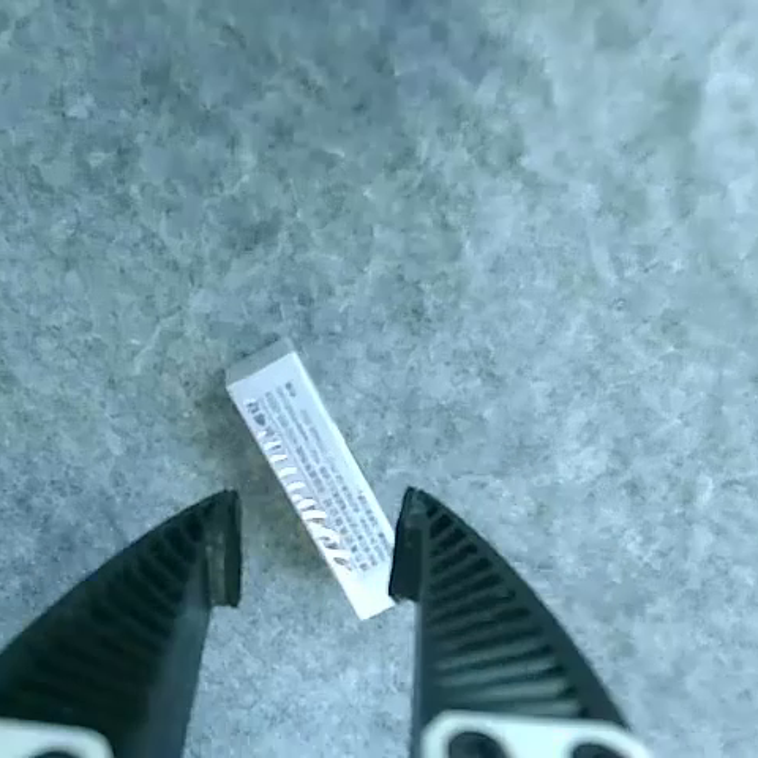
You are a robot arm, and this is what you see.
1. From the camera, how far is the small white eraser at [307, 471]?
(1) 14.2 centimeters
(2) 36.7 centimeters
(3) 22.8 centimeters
1
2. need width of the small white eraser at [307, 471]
1.5 centimeters
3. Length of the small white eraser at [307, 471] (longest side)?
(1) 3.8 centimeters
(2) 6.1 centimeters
2
